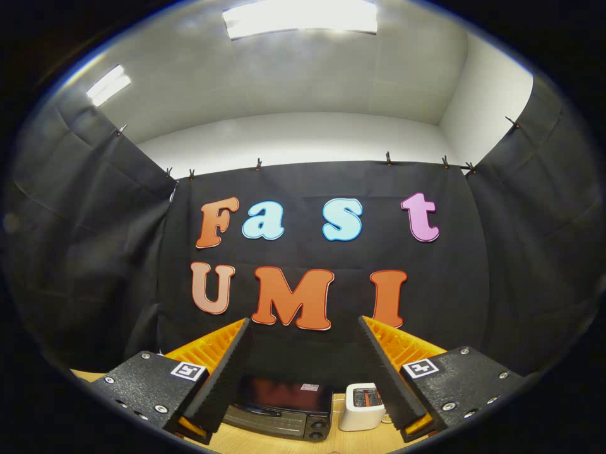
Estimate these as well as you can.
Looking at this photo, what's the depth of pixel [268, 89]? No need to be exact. 169 centimeters.
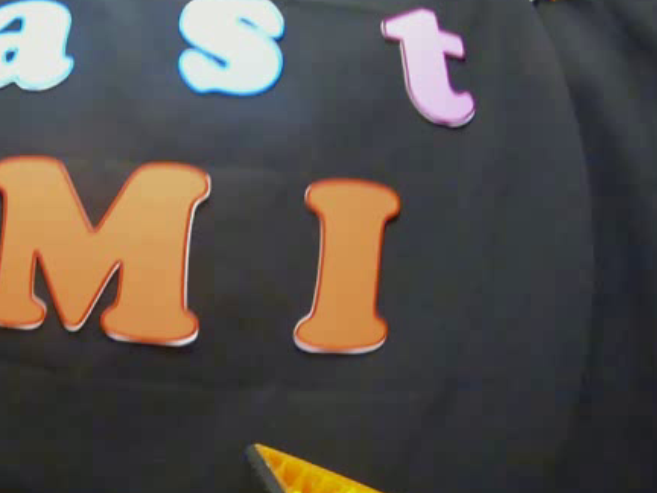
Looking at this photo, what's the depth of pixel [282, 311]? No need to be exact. 73 centimeters.
